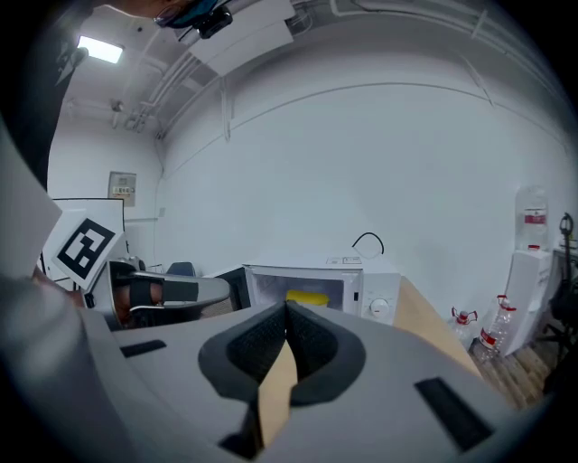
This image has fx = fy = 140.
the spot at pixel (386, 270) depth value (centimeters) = 23.0
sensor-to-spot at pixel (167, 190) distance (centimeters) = 152.3
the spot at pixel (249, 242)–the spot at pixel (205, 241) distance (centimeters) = 56.1
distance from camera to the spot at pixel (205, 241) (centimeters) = 120.9
